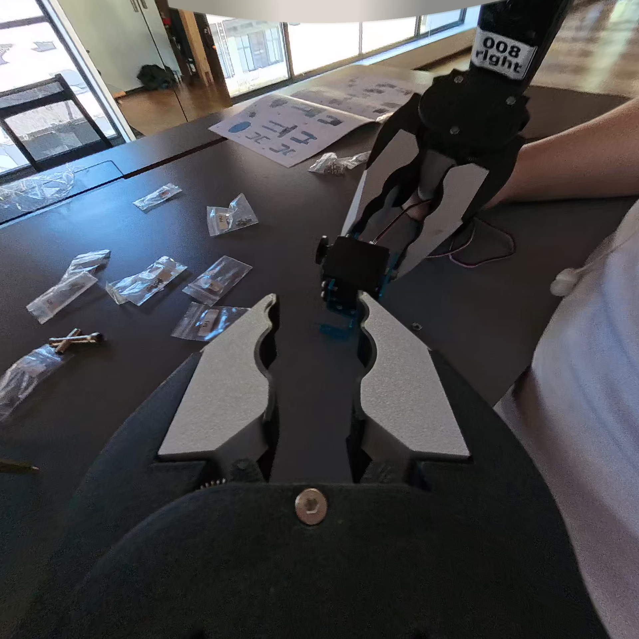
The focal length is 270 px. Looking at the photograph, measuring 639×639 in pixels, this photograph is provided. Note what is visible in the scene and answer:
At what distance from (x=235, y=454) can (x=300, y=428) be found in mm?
119

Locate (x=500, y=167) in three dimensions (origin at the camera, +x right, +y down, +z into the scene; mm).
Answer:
(126, -107, 188)

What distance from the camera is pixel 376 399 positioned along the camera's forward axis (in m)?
0.075

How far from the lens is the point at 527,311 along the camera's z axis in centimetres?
21.5

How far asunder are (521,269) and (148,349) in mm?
335

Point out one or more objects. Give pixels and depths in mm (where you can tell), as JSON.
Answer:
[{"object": "thin wire", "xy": [494, 259]}, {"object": "blue bracket", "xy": [342, 308], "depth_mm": 181}, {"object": "small nut", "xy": [416, 325]}, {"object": "dark table", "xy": [467, 318], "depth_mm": 217}, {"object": "printed sheet", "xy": [294, 127], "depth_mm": 485}, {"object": "metal cross wrench", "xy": [74, 340], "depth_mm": 234}]

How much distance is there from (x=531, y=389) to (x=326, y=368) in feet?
0.464

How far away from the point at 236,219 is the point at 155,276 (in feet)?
0.369

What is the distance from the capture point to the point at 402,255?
0.632 ft

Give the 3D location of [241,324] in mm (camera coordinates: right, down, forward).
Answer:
(-31, 2, 108)

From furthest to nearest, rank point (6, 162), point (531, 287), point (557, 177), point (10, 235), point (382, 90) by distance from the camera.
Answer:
point (6, 162) > point (382, 90) > point (10, 235) > point (557, 177) > point (531, 287)

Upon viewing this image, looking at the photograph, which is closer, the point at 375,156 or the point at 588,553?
the point at 588,553

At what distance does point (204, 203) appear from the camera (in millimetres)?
370

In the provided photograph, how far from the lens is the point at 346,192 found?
349 mm

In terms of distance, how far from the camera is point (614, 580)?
0.420 feet

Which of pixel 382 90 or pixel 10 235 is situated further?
pixel 382 90

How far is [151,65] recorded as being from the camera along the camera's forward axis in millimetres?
3753

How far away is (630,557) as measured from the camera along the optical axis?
12.7cm
